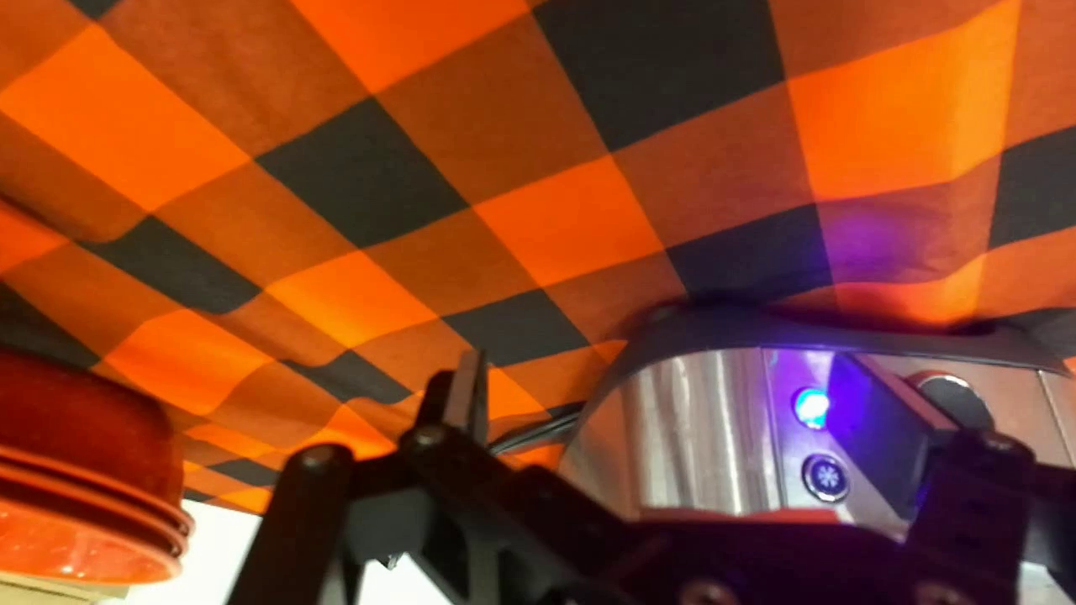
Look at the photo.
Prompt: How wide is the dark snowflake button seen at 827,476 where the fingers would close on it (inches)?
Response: roughly 0.4 in

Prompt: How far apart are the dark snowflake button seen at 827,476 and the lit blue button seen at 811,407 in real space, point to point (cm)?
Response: roughly 1.8 cm

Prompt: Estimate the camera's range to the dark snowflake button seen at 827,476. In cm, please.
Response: roughly 15.1 cm

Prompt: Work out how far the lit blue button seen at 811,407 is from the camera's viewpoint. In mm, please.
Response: roughly 158 mm

